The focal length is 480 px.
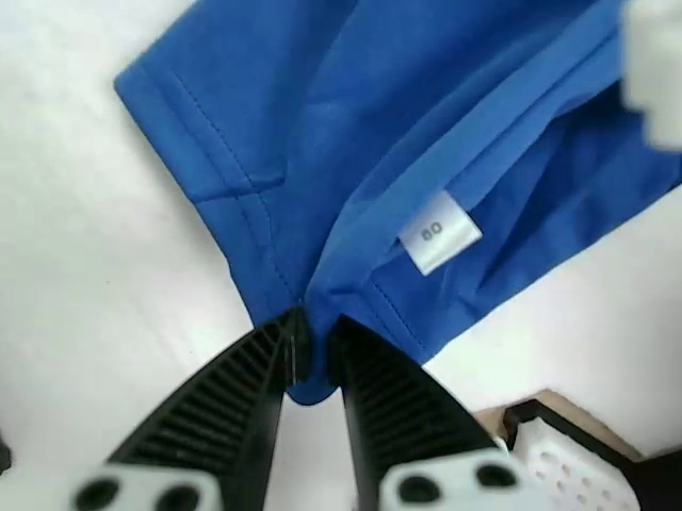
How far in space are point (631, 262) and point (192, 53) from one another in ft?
0.599

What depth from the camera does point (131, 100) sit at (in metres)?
0.175

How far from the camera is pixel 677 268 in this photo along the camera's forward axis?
189 mm

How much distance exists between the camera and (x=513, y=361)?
20.4 centimetres

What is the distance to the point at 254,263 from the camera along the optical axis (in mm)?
181

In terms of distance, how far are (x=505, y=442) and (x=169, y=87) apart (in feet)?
0.669

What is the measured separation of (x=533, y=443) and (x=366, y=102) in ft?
0.503

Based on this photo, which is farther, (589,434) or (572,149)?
(589,434)

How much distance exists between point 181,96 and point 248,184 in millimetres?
39

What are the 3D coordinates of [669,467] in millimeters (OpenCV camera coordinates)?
(147, 94, 213)

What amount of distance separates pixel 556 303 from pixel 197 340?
15.2 cm

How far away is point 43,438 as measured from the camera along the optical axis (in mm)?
232

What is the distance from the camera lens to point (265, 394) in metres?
0.100

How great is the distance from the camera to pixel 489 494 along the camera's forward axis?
7.1 centimetres

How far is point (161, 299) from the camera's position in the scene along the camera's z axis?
20.7cm

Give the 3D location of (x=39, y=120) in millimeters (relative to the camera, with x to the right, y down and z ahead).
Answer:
(-117, -53, 188)

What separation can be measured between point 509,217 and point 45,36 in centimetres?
18.4

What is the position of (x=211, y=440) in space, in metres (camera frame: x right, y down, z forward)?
(-0.023, 0.033, 0.086)

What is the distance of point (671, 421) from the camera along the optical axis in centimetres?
20.7

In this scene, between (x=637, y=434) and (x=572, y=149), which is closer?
(x=572, y=149)
